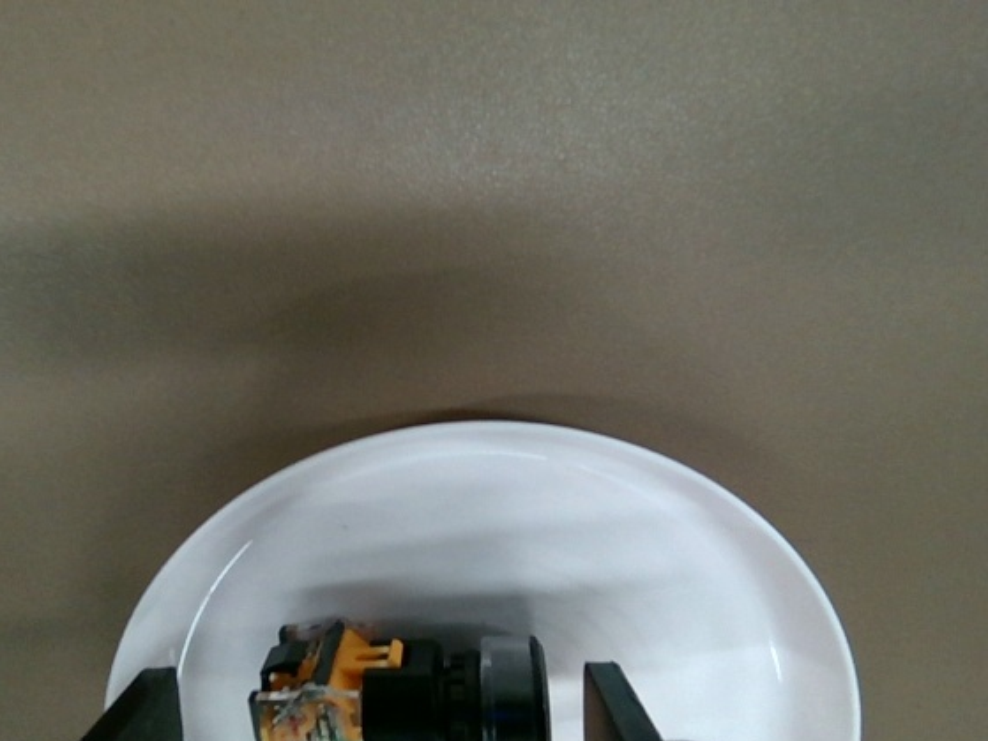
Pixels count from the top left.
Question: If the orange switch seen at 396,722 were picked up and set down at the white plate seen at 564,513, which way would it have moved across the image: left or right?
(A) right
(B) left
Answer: (A) right

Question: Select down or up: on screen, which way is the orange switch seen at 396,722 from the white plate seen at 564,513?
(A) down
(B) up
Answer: (A) down

